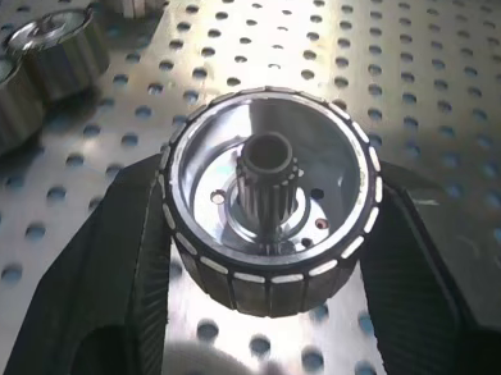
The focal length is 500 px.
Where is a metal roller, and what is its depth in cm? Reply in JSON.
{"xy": [59, 47], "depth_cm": 18.0}
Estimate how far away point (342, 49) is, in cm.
23.6
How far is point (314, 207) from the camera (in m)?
0.091
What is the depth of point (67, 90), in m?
0.191
